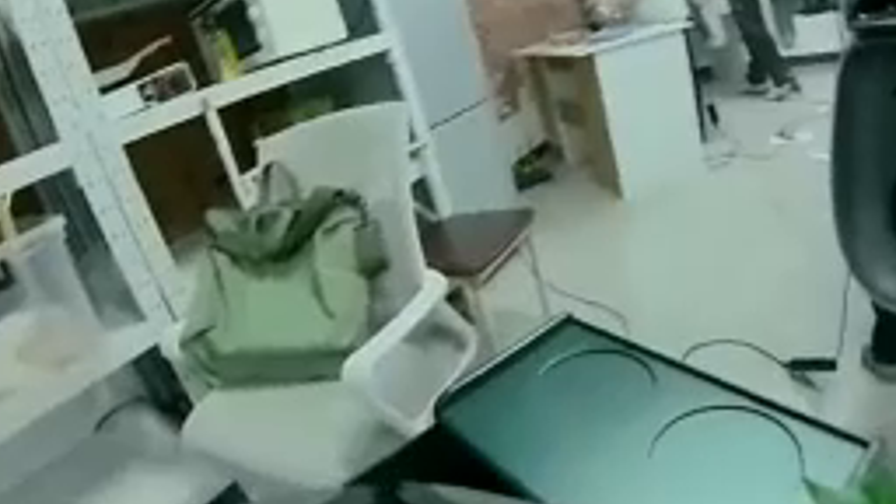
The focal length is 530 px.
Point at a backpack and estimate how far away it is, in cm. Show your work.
Position in the image: (288, 267)
Edge pixels: (268, 384), (305, 195)
Size in the image = sqrt((305 - 268)^2 + (384 - 195)^2) = 193 px
True size: about 39.4 cm
Depth = focal length * true size / size in the image = 530 * 39.4 / 193 = 108.2 cm
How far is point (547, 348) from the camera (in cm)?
38.8
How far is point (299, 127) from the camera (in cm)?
114.4
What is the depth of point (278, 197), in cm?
118.4
